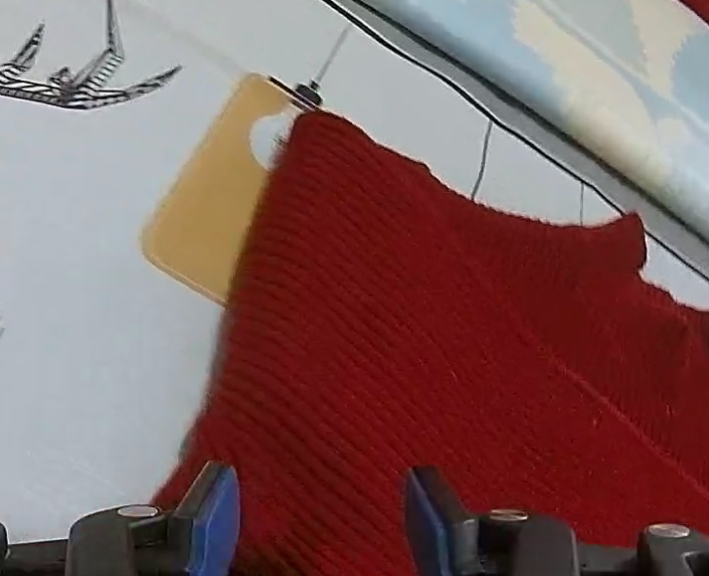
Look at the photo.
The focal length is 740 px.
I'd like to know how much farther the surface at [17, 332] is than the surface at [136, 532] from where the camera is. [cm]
13.3 cm.
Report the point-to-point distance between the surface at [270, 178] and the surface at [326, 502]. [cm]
12.9 cm.
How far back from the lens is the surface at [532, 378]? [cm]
31.0 cm.
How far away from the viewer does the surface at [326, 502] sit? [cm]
23.3 cm.
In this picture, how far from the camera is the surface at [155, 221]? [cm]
27.5 cm.
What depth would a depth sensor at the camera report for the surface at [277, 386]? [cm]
24.6 cm.
